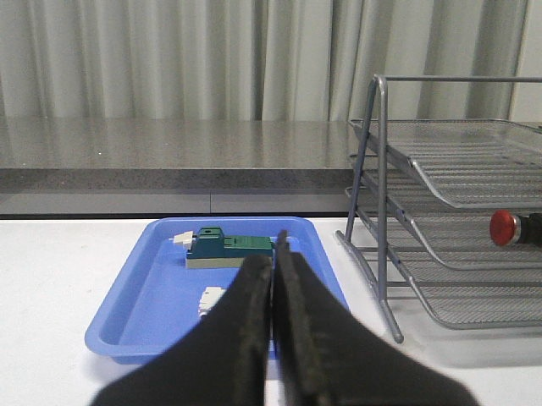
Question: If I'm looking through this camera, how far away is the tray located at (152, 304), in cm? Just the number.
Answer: 48.9

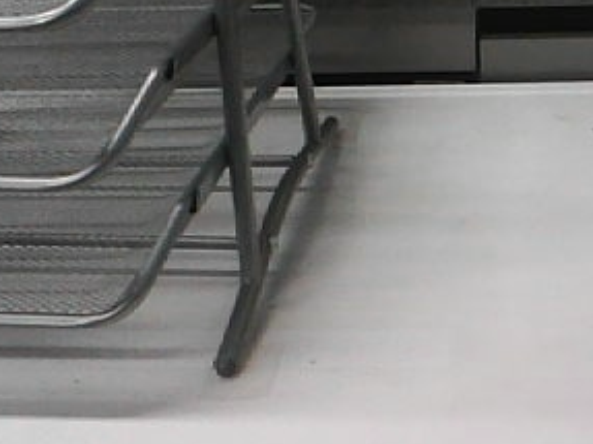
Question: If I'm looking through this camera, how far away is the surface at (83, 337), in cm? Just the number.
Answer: 48.8

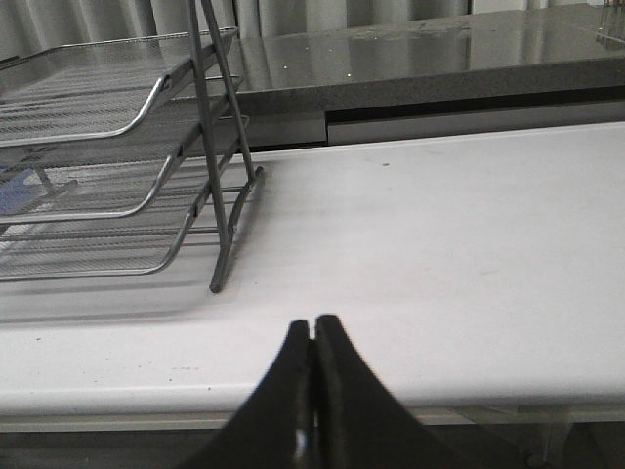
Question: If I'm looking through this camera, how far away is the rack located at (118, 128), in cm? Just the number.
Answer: 36.8

